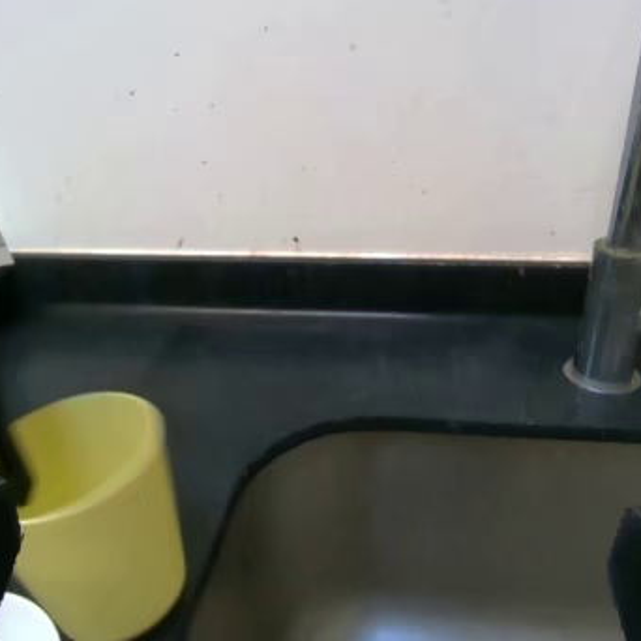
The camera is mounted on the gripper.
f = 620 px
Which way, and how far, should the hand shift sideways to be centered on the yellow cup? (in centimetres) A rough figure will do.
Left: 8 centimetres
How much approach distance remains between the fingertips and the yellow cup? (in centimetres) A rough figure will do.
8 centimetres
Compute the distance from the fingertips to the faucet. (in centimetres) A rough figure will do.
34 centimetres
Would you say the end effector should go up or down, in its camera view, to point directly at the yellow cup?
Down
